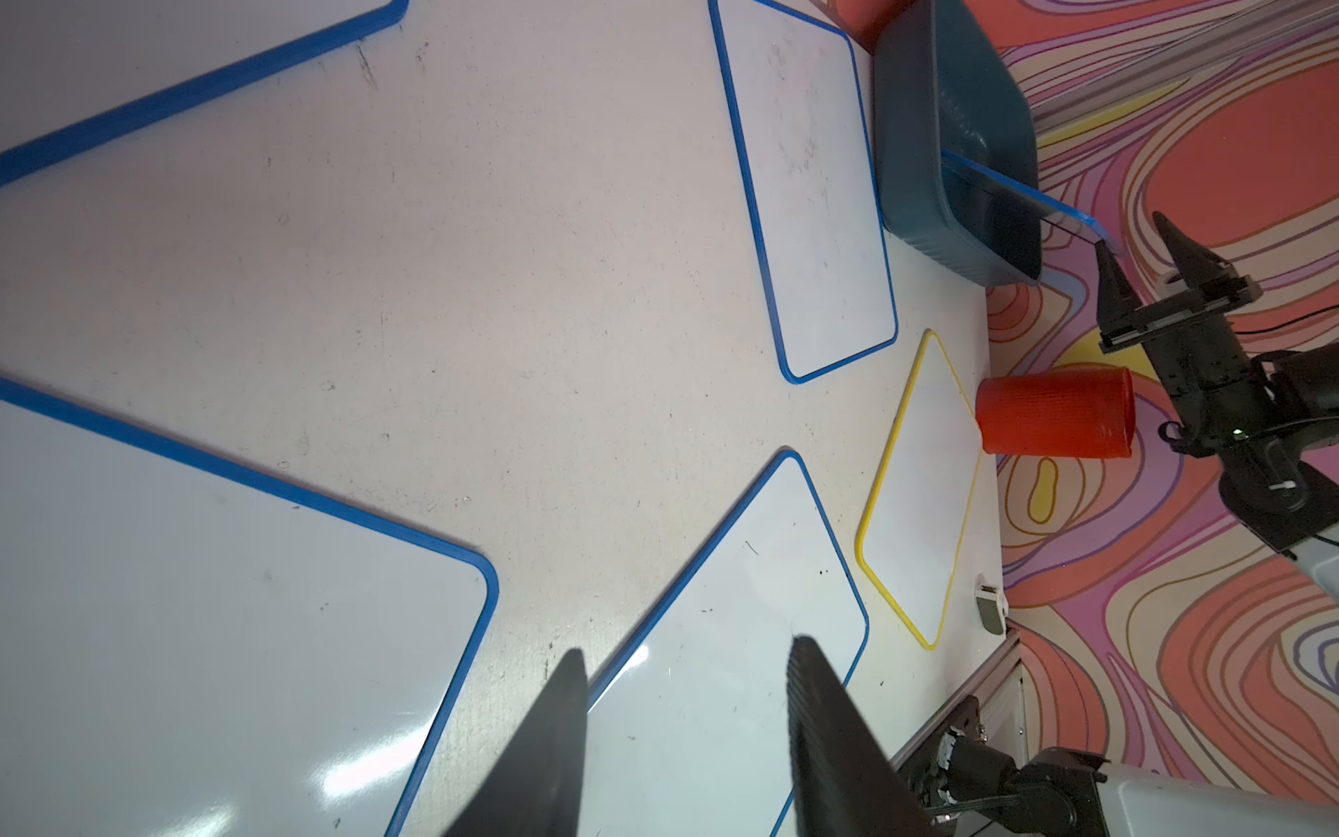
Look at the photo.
> Does the red bucket surpass 0.17 metres in width?
No
> Quick check: how far is the red bucket seen at (1062, 411) from the blue-framed whiteboard seen at (132, 42)?
0.815 metres
> How far away from the viewer does the blue-framed whiteboard seen at (132, 42) sit?
0.164 metres
